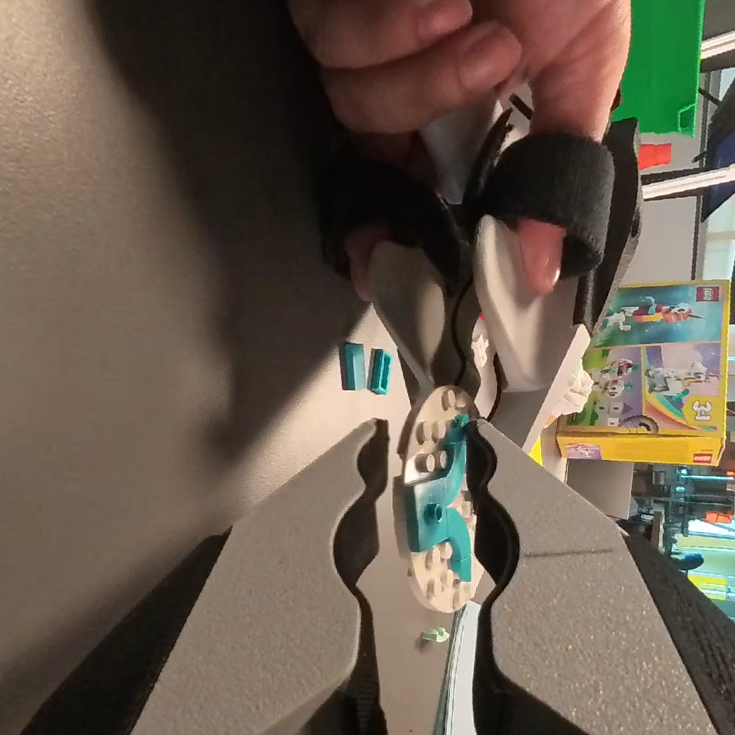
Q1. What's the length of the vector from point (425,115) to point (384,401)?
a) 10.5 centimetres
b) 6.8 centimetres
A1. a

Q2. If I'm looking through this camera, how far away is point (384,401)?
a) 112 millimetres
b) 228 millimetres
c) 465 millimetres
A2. b

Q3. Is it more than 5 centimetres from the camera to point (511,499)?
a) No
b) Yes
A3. b

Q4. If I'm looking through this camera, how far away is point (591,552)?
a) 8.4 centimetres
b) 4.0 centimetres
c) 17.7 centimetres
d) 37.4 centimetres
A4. a

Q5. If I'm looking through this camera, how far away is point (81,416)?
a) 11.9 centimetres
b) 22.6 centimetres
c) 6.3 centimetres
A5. a

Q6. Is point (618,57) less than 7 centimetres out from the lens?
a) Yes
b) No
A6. b

